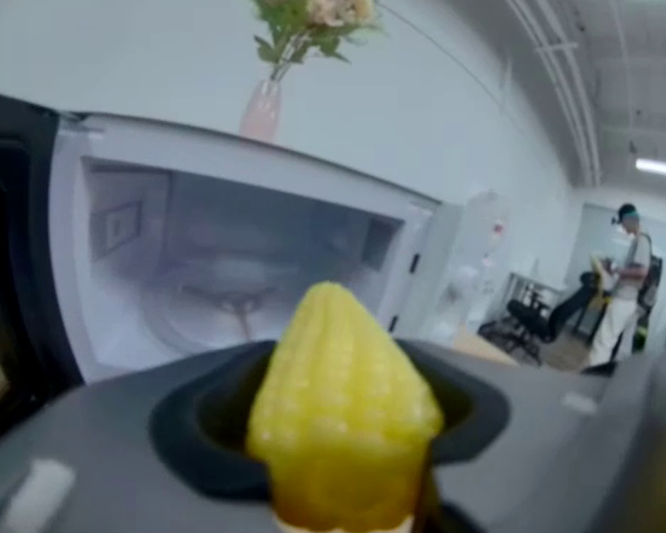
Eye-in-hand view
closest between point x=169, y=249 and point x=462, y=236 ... point x=462, y=236
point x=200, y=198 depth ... 34.2 centimetres
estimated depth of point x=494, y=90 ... 113.1 centimetres
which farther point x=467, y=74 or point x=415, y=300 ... point x=467, y=74
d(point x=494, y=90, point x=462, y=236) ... 203.0 centimetres
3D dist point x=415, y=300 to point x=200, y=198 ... 38.7 centimetres
